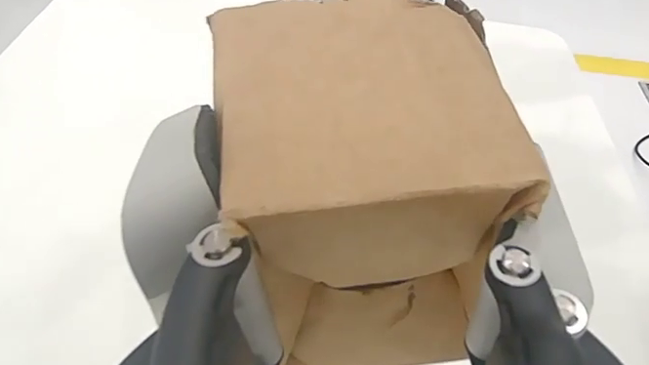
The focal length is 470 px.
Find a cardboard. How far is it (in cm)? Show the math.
Position in the image: (377, 151)
Endpoints: (221, 193), (546, 169)
Span in pixels = √((546 - 221)² + (193 - 169)²) = 326 px
Actual span ≈ 6.8 cm
Depth = focal length · actual span / span in pixels = 470 · 6.8 / 326 = 9.8 cm
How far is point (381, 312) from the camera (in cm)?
12.5
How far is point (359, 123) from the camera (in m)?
0.106
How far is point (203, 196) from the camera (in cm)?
9.7
